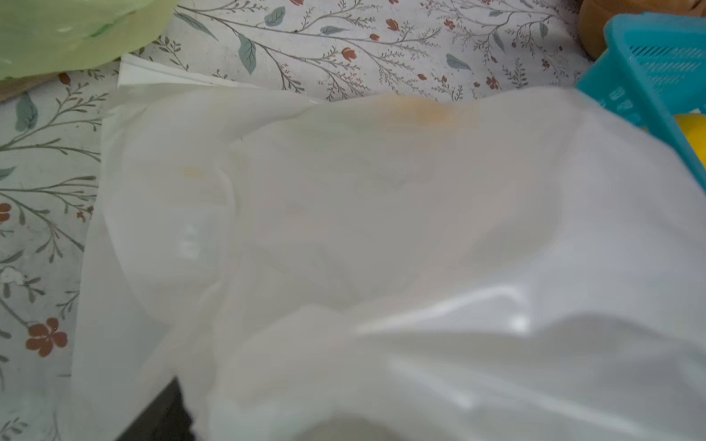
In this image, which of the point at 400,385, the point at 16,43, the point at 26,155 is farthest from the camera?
the point at 26,155

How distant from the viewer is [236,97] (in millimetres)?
215

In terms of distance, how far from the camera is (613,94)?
26.6 centimetres

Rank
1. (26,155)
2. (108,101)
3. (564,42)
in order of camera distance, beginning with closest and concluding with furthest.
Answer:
(26,155) < (108,101) < (564,42)

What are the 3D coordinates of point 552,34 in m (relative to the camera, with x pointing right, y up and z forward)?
(0.254, 0.227, 0.435)

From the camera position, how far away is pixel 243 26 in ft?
0.810

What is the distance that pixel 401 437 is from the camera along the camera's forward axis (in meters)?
0.077

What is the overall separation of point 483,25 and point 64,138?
1.415ft

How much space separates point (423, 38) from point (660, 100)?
0.634 ft

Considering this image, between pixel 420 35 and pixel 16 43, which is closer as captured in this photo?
pixel 16 43

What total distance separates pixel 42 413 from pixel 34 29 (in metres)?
0.179

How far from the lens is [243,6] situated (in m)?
0.254

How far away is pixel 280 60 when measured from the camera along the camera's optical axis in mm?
251

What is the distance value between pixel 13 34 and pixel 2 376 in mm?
159

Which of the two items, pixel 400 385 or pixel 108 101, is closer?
pixel 400 385

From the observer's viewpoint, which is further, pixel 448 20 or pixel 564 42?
pixel 564 42

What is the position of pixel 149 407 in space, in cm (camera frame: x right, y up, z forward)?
(-5.0, -4.3, 6.8)

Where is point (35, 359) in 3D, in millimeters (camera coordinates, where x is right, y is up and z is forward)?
(-166, -69, 135)

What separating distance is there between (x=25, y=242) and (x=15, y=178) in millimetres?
39

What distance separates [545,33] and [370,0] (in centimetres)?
25.2

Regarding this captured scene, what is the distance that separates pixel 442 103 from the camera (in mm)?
308

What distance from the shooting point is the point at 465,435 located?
2.98 inches

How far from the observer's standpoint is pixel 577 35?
1.505 ft
